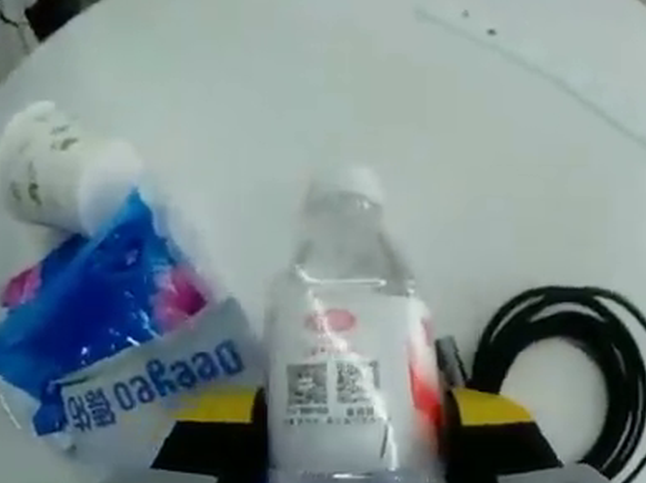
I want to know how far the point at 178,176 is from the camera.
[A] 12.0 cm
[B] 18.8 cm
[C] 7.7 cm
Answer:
[B]
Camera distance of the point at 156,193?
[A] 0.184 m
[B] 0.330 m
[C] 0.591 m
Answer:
[A]
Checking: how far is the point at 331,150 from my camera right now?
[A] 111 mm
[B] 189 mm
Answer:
[B]
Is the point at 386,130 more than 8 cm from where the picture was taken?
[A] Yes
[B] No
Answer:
[A]
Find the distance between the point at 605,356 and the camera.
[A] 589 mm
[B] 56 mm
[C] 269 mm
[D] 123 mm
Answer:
[D]
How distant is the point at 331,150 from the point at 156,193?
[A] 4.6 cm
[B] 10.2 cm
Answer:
[B]
